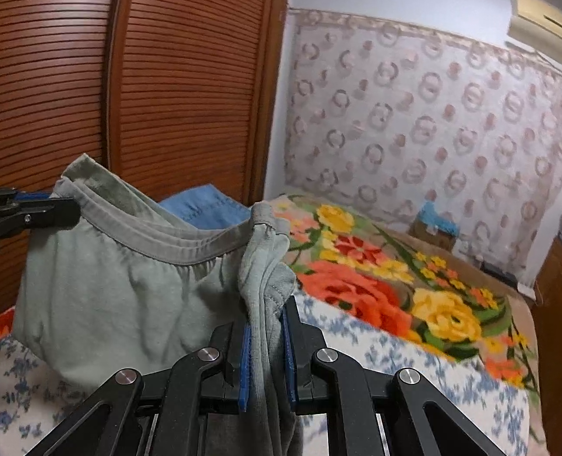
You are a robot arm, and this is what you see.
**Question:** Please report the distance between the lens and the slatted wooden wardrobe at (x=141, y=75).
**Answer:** 65.5 centimetres

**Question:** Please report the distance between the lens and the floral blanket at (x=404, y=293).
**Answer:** 87.5 centimetres

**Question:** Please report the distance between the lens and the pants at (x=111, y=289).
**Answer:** 14.0 centimetres

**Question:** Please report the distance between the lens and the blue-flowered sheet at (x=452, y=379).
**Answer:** 26.9 centimetres

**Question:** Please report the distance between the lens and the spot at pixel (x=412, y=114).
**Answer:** 160.5 centimetres

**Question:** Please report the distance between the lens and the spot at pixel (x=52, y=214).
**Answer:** 13.0 centimetres

